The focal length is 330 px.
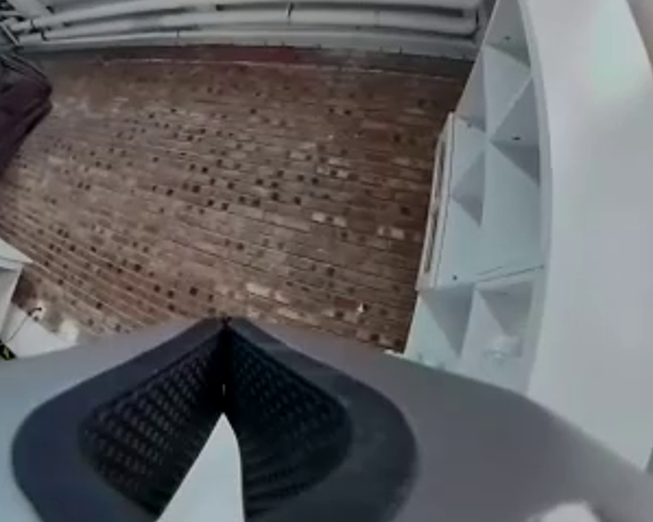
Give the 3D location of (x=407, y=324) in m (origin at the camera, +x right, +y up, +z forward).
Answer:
(0.342, -0.272, 1.491)

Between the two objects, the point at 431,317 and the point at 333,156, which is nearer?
the point at 431,317

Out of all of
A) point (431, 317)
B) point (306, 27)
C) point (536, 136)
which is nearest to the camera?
point (536, 136)

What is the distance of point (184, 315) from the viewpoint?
1.551 metres

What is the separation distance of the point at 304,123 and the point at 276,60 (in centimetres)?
49.6

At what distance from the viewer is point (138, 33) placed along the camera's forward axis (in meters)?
1.614

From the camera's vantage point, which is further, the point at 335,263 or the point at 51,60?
the point at 51,60

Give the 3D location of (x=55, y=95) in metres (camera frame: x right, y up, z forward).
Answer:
(-2.153, 1.228, 1.804)

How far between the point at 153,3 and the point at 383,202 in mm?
1743

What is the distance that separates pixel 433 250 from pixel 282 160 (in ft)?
2.870

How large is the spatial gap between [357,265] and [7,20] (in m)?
3.667

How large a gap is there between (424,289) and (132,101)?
2028 mm

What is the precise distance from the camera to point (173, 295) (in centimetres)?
156.4

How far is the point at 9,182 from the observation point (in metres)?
1.723

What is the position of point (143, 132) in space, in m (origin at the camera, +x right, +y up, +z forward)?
(-1.119, 0.757, 1.696)

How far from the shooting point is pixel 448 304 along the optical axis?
4.435 feet

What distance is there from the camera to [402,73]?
1616 millimetres

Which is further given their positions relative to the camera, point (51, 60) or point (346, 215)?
point (51, 60)

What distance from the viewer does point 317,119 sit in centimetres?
162.3

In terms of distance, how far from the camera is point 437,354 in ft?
4.375

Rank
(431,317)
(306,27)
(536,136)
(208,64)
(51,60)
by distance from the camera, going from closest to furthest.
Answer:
(536,136) < (431,317) < (306,27) < (208,64) < (51,60)

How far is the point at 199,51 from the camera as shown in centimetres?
174.3

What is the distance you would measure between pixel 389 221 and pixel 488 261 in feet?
2.834
